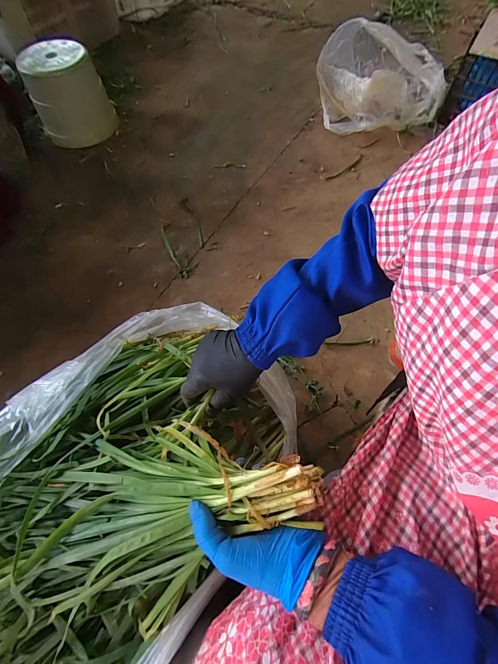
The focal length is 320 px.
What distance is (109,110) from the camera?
3.993ft

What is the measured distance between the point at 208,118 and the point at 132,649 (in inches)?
59.77

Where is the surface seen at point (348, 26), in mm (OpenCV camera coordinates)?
(371, -1136, 1185)

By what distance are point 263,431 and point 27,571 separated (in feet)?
0.944

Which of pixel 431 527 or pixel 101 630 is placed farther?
pixel 101 630

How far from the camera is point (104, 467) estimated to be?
0.356 metres

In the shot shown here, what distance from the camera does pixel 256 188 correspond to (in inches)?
44.09

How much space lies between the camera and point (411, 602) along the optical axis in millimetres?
220

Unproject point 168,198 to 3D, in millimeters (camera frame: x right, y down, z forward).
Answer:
(-272, -447, 1069)

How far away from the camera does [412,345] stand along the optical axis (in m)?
0.242

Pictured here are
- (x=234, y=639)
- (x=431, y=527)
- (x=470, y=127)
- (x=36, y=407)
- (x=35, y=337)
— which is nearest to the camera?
(x=470, y=127)

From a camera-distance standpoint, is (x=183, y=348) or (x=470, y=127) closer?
(x=470, y=127)

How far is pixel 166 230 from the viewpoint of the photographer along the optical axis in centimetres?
102.4

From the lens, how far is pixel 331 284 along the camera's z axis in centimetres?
33.3

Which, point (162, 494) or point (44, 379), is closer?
point (162, 494)

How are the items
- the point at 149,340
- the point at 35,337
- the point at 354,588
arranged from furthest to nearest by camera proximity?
the point at 35,337 → the point at 149,340 → the point at 354,588

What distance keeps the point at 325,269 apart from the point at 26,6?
1782 millimetres

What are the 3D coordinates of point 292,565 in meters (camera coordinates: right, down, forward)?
(0.036, 0.191, 0.260)

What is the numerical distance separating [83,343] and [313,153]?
3.418 ft

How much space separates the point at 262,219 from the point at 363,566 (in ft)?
3.201

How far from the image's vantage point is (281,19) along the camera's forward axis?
174.5cm

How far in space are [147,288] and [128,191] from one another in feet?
1.421

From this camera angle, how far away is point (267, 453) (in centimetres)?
41.9
